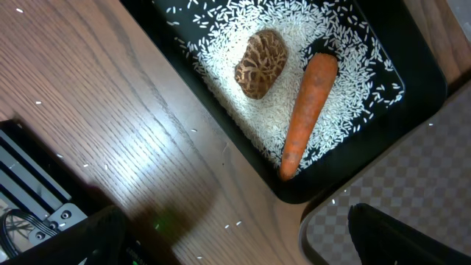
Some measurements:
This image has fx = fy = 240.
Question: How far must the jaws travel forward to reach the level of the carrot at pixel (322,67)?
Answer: Ignoring sideways offset, the carrot at pixel (322,67) is ahead of the fingertips along the gripper's axis by 15.4 centimetres.

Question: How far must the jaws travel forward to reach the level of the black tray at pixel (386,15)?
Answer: Ignoring sideways offset, the black tray at pixel (386,15) is ahead of the fingertips along the gripper's axis by 17.4 centimetres.

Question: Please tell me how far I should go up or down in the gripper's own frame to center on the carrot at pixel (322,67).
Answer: The up/down offset of the carrot at pixel (322,67) from the tool axis, in the gripper frame, is 3.0 centimetres up.

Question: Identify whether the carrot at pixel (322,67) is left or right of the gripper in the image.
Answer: The side of the gripper that the carrot at pixel (322,67) is on is the right.

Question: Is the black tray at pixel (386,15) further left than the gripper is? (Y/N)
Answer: N

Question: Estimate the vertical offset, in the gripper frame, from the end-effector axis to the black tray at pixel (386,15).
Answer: The gripper's vertical error to the black tray at pixel (386,15), expressed in its own frame, is 7.4 centimetres up.

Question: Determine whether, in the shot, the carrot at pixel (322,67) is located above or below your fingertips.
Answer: The carrot at pixel (322,67) appears above the fingertips in the shot.

